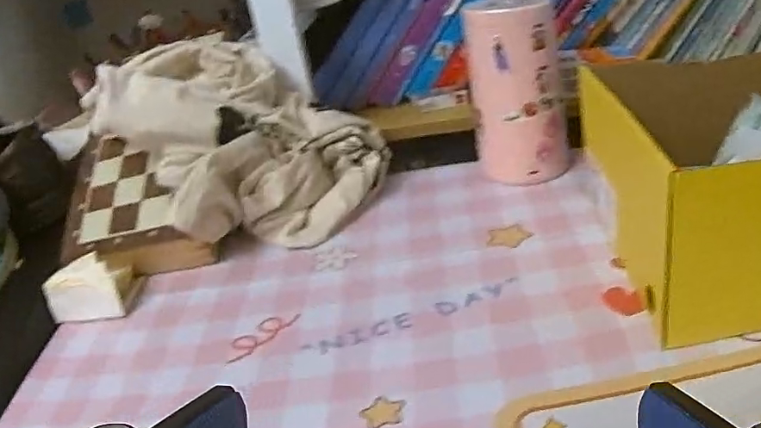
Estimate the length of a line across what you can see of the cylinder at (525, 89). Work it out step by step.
Real size ≈ 8.2 cm
Endpoints: (471, 95), (563, 86)
Apparent size = sqrt((563 - 471)^2 + (95 - 86)^2) = 92 px
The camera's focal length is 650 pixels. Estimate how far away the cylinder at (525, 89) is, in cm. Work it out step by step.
Distance from the camera = focal length * real size / apparent size = 650 * 8.2 / 92 = 57.9 cm
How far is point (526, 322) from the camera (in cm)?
41.7
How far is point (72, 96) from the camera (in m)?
0.82
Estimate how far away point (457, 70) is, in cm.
69.6
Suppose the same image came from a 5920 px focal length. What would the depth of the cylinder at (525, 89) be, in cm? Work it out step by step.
Distance from the camera = focal length * real size / apparent size = 5920 * 8.2 / 92 = 527.7 cm
